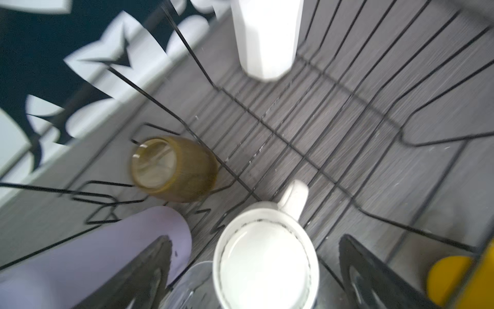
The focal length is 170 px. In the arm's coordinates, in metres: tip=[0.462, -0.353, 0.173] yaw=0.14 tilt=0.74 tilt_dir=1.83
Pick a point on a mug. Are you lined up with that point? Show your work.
Mug: pixel (265, 260)
Where the gripper would land, going straight down: (257, 232)
Error right in the picture ≈ 0.005 m
Error up in the picture ≈ -0.018 m
Picture right, in the arm's axes = (cos(yaw), sin(yaw)) = (cos(0.14), sin(0.14)) = (0.990, 0.140)
Picture up, in the arm's axes = (-sin(yaw), cos(yaw)) = (-0.140, 0.990)
Move = error right * picture right + error up * picture up = 0.005 * (0.990, 0.140) + (-0.018) * (-0.140, 0.990) = (0.007, -0.017) m
New position = tip + move = (0.462, -0.353) + (0.007, -0.017) = (0.469, -0.370) m
Length of the move = sqrt(0.007^2 + (-0.017)^2) = 0.018 m
Lined up (within 0.02 m)? 0.018 < 0.02, so yes
